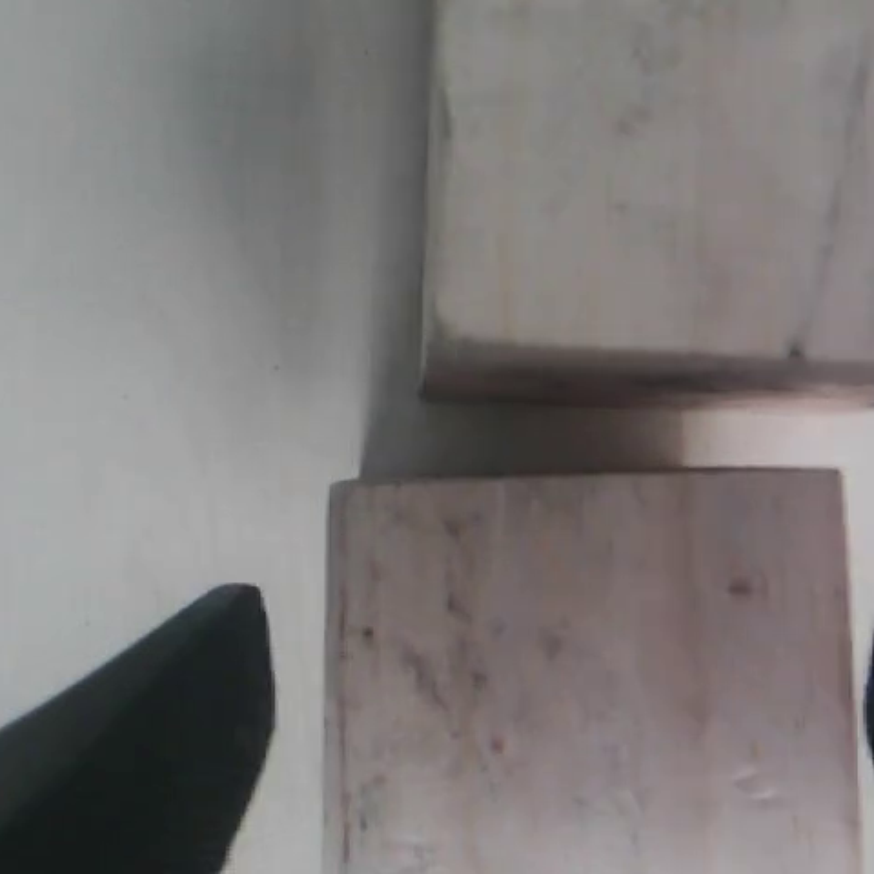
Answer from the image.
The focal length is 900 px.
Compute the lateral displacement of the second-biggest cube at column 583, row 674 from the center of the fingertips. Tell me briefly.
Roughly 2mm to the right.
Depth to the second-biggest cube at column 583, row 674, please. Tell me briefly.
97mm, roughly.
